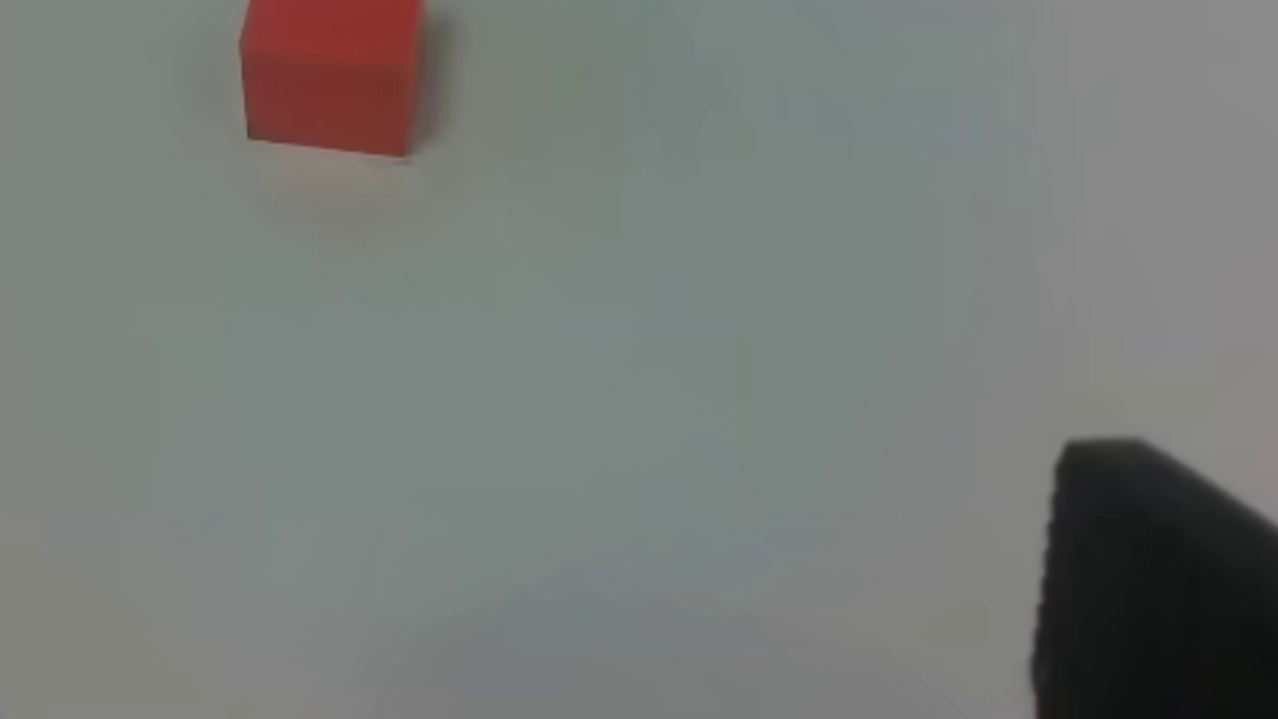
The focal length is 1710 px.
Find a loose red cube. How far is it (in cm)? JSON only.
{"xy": [335, 37], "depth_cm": 38.4}
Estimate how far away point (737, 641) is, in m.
0.348
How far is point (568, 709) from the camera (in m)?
0.339
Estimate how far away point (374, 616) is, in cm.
34.9
